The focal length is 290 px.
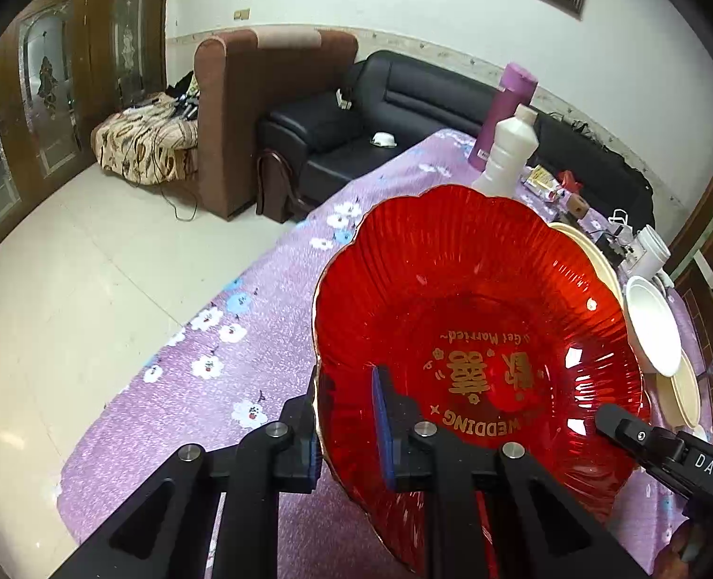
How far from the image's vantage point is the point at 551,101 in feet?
3.494

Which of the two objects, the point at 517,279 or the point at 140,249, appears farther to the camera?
the point at 140,249

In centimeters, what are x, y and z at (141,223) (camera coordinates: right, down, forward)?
(-117.9, -37.3, 125.7)

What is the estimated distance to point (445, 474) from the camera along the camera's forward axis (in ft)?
0.191

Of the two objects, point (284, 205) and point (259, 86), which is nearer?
point (259, 86)

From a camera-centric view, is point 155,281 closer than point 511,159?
No

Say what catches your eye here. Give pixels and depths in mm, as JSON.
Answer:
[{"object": "flowered tablecloth", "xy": [213, 366], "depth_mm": 167}]

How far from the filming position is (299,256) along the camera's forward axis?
0.239 meters

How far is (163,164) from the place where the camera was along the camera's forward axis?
1.173 meters

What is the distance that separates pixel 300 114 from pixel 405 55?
76.0 centimetres

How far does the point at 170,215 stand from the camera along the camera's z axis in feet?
4.332

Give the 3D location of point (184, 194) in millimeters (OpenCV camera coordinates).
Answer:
(-990, -558, 1409)

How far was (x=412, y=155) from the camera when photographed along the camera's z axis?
0.424 metres

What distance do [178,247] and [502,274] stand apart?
1418mm

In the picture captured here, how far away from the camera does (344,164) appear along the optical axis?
1102 millimetres

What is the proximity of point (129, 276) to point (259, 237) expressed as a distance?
675 mm

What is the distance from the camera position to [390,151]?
1.265m

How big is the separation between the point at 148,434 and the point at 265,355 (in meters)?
0.096
